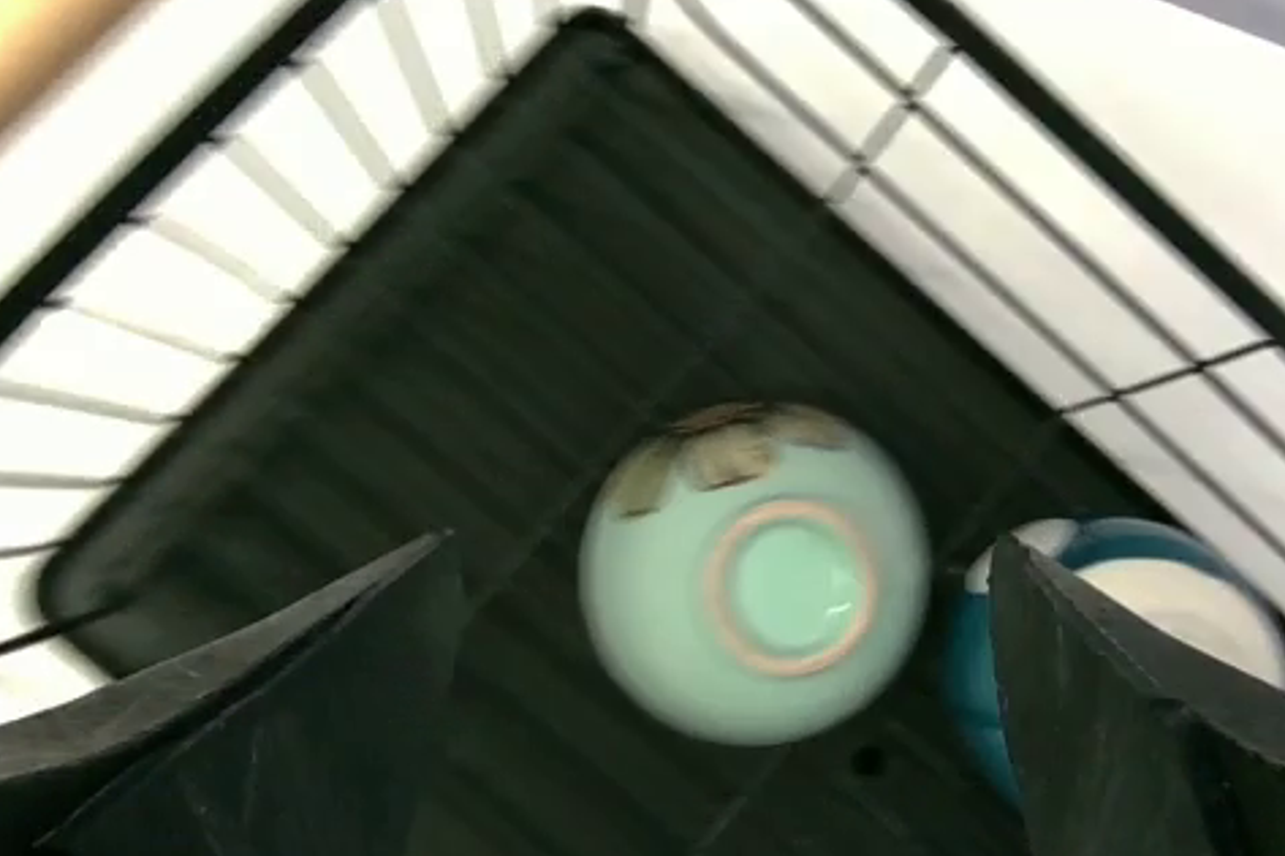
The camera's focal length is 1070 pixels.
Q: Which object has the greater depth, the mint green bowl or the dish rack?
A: dish rack
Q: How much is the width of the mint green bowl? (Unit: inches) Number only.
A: 4.5
